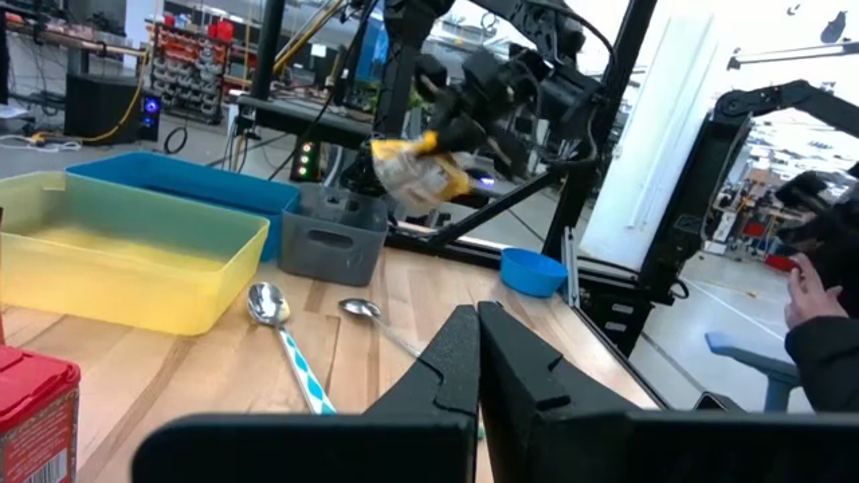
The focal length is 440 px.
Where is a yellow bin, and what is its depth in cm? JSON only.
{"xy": [82, 266], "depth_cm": 35.3}
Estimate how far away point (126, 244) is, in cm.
51.6
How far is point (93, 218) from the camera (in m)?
0.51
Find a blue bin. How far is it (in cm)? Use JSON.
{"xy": [532, 273], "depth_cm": 69.8}
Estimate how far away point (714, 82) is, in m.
3.15
